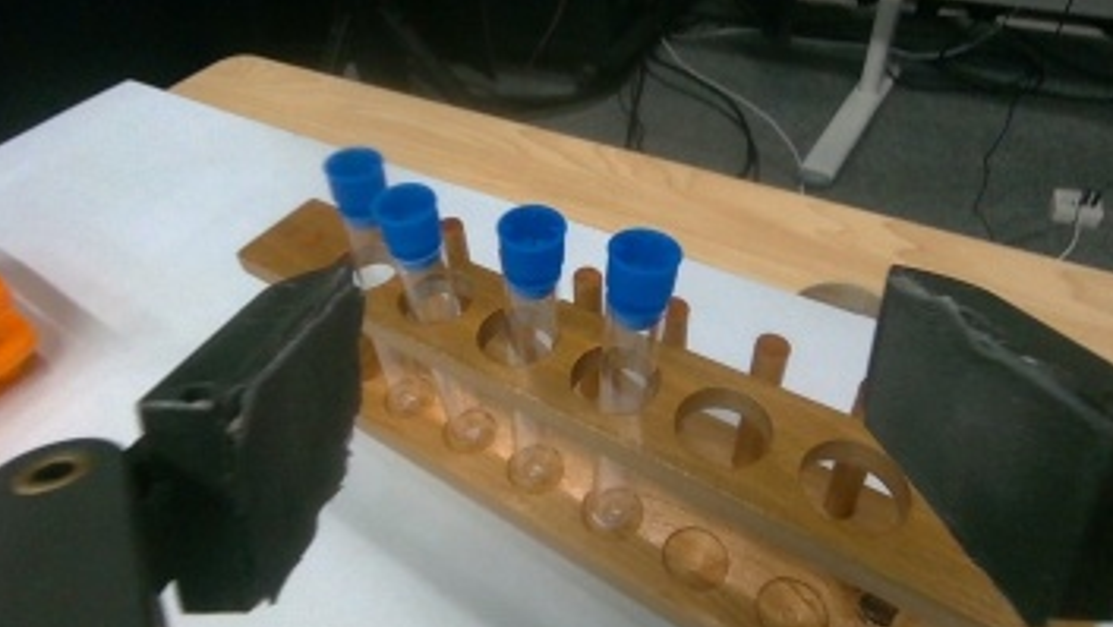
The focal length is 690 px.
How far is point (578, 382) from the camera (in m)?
0.184
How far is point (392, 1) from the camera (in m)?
1.523
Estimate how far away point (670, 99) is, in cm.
168.1
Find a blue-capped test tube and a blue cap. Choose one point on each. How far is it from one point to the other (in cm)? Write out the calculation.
Blue-capped test tube: at (644, 256), depth ~ 15.4 cm
Blue cap: at (534, 228), depth ~ 16.3 cm
Offset in the image plane ~ 2.6 cm
Depth offset = 16.3 - 15.4 = 0.9 cm
Distance = sqrt(offset in the image plane**2 + depth offset**2) = sqrt(2.6**2 + 0.9**2) = 2.8 cm
